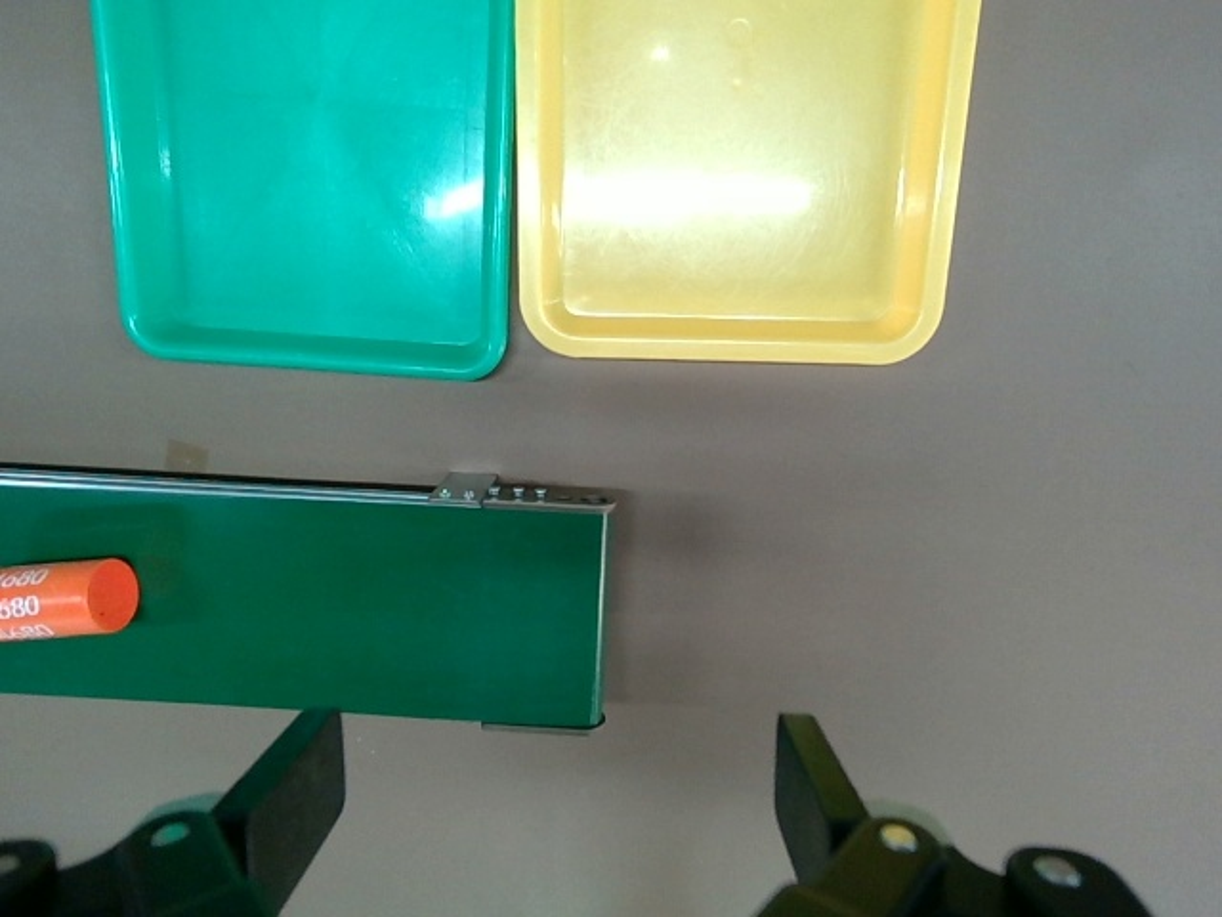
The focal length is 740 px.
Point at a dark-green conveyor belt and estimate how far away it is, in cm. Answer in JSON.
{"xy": [384, 602], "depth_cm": 47.1}
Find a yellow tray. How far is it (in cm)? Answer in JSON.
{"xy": [745, 172], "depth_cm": 46.5}
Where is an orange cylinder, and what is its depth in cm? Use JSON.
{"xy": [67, 598], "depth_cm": 44.2}
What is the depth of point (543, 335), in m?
0.468
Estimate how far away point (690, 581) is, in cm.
53.2
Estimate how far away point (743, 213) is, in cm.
47.1
